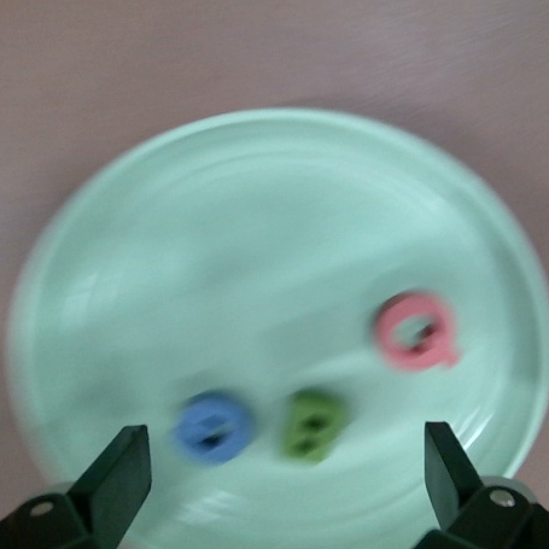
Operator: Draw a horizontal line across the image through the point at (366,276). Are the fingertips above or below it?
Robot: Below.
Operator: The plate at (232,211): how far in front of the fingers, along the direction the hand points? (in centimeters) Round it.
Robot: ~2cm.
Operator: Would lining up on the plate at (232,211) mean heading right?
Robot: No.
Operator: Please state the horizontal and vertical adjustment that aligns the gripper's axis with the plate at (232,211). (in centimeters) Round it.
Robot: Left: 2cm, then up: 8cm.
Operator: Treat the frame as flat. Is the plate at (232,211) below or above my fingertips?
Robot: Above.
